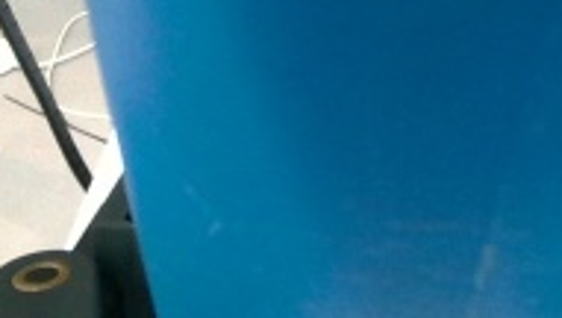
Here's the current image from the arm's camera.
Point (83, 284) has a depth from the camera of 8 centimetres.
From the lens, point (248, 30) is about 4 centimetres away.
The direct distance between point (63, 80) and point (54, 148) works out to 26 centimetres.
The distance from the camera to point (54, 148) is 149 centimetres.
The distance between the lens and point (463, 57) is 4 centimetres.
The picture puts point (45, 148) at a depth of 149 centimetres.
